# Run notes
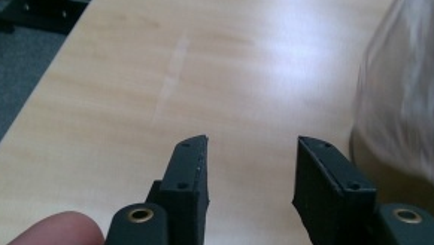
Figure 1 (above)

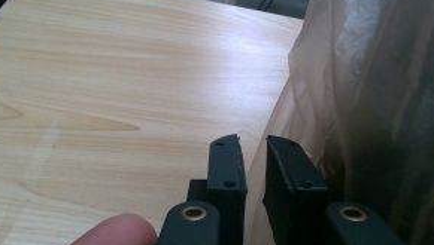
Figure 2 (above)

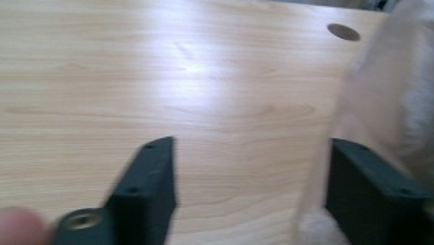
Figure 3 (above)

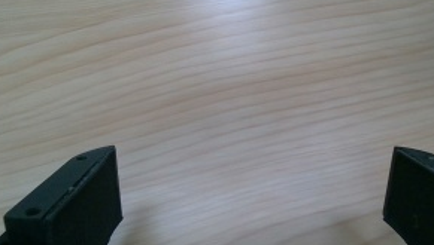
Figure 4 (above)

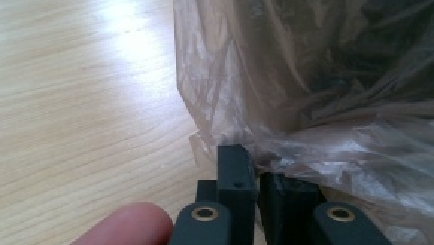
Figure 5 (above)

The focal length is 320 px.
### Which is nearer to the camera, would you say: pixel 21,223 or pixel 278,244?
Pixel 278,244.

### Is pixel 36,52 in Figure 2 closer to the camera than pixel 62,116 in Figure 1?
Nope.

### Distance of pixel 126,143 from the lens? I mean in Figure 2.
About 21 centimeters.

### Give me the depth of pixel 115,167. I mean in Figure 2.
About 19 centimeters.

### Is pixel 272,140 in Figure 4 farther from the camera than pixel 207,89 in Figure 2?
Nope.

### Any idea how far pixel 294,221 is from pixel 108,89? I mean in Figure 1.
About 13 centimeters.

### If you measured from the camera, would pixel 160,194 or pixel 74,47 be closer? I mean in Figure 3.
Pixel 160,194.

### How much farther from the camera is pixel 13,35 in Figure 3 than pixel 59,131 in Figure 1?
14 centimeters.

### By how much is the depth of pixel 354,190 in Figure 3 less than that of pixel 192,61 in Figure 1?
14 centimeters.

